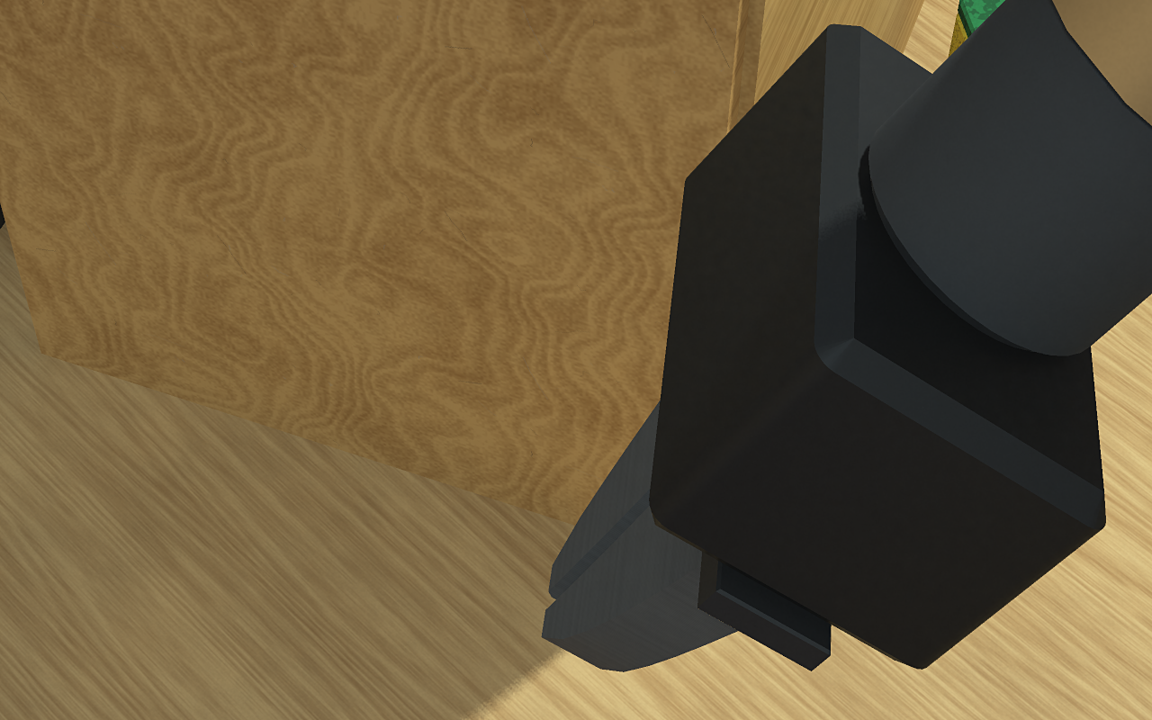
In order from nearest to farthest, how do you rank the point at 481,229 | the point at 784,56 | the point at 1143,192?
the point at 1143,192 → the point at 784,56 → the point at 481,229

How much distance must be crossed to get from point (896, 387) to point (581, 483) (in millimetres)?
320

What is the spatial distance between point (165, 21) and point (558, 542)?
0.196 metres

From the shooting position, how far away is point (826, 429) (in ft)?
1.177

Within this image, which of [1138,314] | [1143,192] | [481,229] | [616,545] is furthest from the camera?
[1138,314]

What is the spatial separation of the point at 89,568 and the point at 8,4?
0.169 m

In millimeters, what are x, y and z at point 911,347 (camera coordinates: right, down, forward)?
(51, -2, 360)

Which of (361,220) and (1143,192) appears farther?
(361,220)

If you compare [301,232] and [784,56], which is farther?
[301,232]

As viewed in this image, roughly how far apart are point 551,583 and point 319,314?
0.692ft

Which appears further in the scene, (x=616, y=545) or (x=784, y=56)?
(x=784, y=56)

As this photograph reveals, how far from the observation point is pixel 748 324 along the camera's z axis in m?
0.379

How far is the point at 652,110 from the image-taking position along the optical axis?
540 mm

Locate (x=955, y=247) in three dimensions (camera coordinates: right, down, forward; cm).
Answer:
(5.8, -1.7, 36.5)

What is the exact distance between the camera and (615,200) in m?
0.569

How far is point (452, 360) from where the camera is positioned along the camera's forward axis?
646 millimetres

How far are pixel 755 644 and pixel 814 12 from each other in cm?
18.4

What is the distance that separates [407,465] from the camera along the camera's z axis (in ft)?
2.285

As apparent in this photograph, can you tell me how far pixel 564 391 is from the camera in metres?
0.638

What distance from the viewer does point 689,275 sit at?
1.356 feet

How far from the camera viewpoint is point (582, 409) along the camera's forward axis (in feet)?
2.106

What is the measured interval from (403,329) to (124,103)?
96 mm

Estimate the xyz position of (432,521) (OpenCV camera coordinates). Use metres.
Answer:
(-0.041, 0.047, 0.689)
